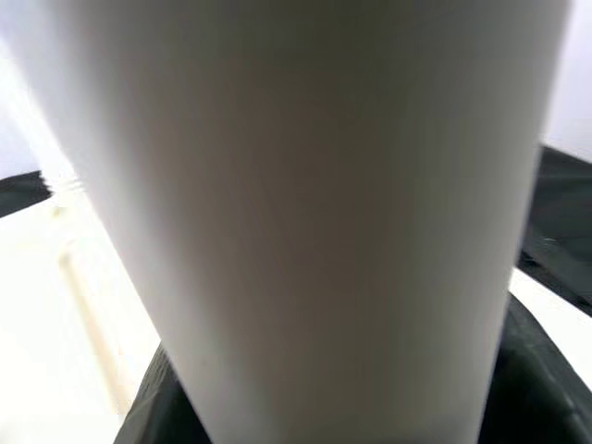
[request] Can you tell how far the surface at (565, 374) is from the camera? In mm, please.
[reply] Estimated at 57 mm.
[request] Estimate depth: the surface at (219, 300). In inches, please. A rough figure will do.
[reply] The surface at (219, 300) sits about 2 in away.
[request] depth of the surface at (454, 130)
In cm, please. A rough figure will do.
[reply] 4 cm, roughly.
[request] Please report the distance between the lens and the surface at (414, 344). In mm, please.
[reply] Approximately 54 mm.
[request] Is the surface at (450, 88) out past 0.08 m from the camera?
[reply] Nope
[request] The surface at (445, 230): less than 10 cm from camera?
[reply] Yep
